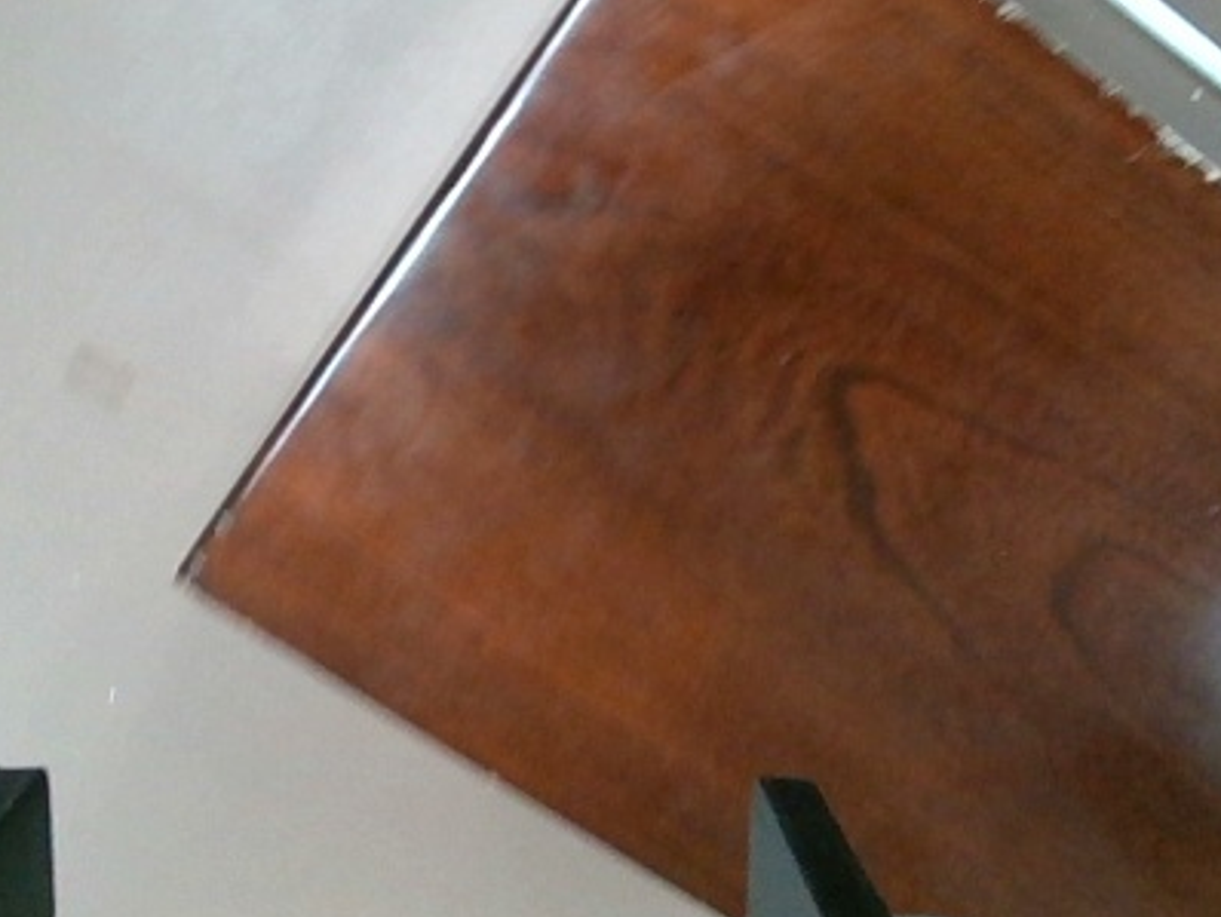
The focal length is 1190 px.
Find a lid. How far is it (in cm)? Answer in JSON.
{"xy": [903, 495], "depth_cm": 32.7}
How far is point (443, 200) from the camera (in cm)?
31.1
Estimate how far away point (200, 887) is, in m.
0.624
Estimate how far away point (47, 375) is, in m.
0.549
